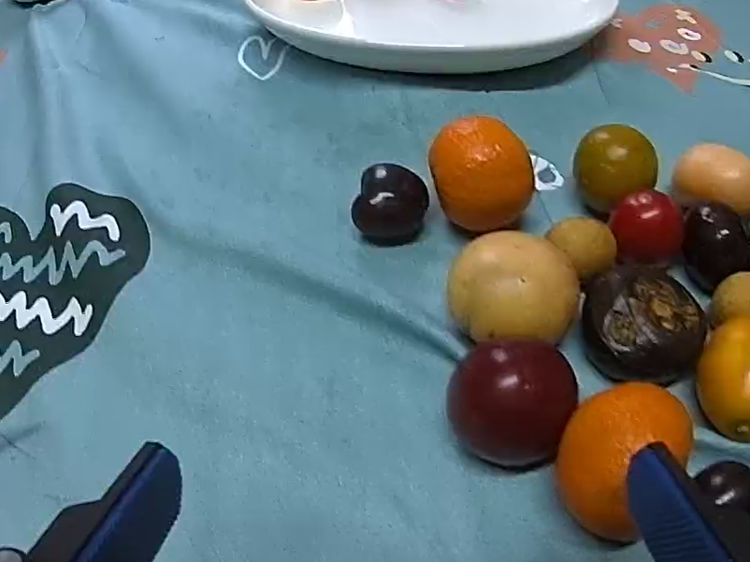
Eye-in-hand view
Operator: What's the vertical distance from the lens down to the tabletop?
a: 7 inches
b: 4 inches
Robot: a: 7 inches
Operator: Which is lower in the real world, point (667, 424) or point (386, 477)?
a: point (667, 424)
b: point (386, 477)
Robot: b: point (386, 477)
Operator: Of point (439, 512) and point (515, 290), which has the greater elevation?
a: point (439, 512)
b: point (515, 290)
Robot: b: point (515, 290)
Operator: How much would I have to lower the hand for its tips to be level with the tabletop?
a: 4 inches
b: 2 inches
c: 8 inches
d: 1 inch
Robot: b: 2 inches
